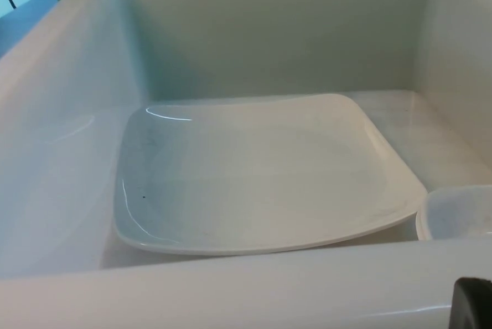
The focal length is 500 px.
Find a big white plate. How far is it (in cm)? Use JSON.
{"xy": [264, 177], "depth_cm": 43.8}
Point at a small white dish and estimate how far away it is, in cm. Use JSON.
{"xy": [466, 211], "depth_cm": 35.7}
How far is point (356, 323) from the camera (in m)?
0.128
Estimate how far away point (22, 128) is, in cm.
26.5
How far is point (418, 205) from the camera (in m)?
0.374
